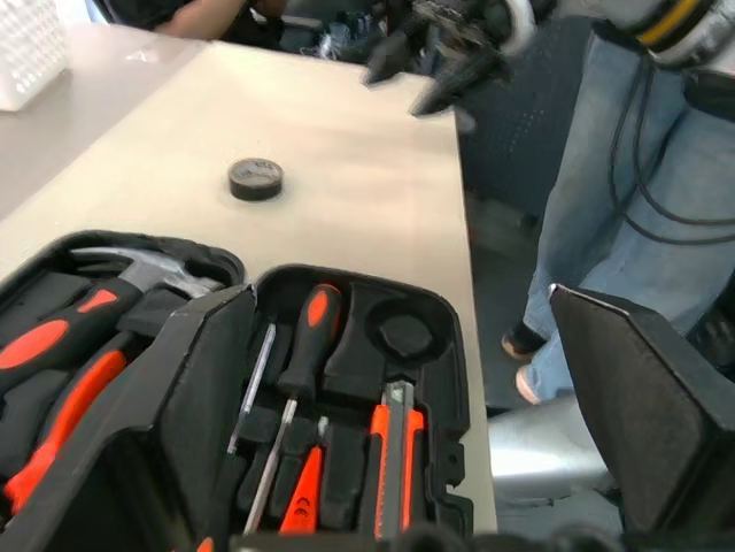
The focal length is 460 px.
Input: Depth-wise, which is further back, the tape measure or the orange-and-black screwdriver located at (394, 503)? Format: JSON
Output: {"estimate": "tape measure"}
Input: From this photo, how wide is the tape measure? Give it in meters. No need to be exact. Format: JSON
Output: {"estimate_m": 0.05}
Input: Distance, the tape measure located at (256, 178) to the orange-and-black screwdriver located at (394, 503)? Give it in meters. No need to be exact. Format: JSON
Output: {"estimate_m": 0.31}
